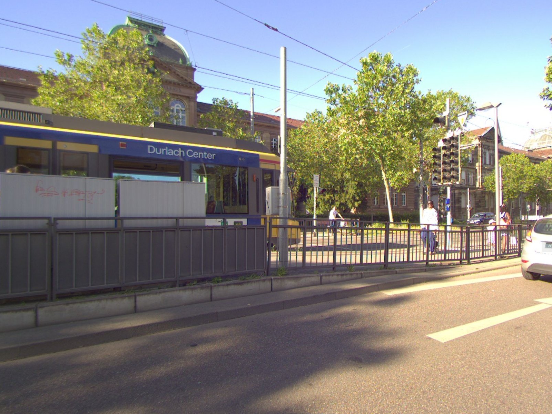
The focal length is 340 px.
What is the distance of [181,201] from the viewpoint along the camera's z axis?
4.99m

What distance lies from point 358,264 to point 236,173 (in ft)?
14.4

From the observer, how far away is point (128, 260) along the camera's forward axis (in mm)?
4594

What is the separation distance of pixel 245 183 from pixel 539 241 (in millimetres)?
6911

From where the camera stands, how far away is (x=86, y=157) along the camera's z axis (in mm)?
7599

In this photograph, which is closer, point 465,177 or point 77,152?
point 77,152

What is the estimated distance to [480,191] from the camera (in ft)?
223

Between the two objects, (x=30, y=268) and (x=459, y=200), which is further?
(x=459, y=200)

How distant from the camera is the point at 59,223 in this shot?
168 inches

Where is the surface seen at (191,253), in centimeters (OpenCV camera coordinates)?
(-120, 63, 496)

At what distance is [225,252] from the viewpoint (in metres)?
5.17

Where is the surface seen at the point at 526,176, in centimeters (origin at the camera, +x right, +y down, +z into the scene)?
(4639, -543, 5990)

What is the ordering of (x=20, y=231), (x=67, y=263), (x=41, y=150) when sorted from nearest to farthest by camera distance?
(x=20, y=231) → (x=67, y=263) → (x=41, y=150)

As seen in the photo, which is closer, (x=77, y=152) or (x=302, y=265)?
(x=302, y=265)

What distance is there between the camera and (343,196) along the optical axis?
48262 millimetres

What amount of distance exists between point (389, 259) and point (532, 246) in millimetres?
2980

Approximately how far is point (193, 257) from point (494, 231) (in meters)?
9.00

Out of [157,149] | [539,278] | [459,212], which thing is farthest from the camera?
[459,212]

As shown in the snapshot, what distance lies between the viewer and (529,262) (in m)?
6.50

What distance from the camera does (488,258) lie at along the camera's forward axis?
9.00 metres

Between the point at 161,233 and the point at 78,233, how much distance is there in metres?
0.94

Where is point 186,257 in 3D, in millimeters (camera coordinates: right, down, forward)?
(-1263, 694, 4933)

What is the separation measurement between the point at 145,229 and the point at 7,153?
6505 mm
